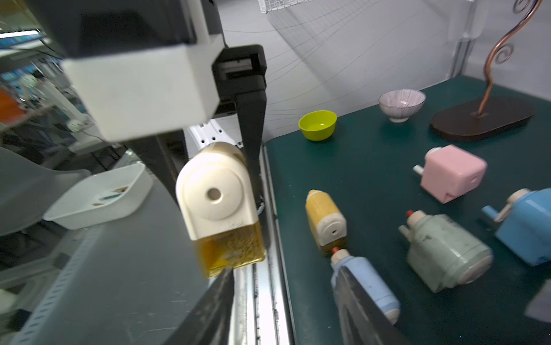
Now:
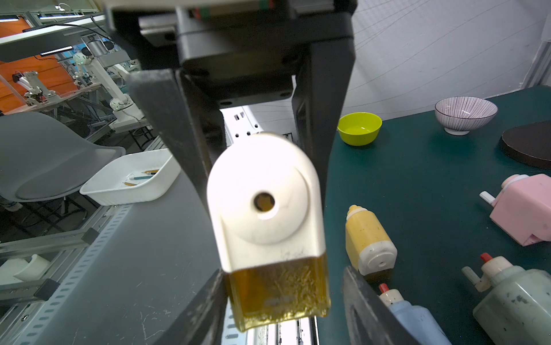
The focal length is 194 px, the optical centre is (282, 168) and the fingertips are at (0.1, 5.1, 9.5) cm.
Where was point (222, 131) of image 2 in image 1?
[184, 144]
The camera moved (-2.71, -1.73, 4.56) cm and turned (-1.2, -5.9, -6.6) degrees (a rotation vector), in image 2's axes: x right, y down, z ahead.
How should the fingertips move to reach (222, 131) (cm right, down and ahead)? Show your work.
Match in image 1: (184, 144)
Lens distortion: small, but non-square pixels can throw off triangulation
Depth by eye ≈ 12.1 cm
Right of the camera ≈ -3.7 cm
Down from the camera ≈ -2.1 cm
From the fingertips = (right, down, depth) − fingertips = (-3.7, -2.1, 12.1) − (0.1, 5.1, 9.5) = (-3.8, -7.2, 2.6) cm
Would closing now pinch that exact spot? no
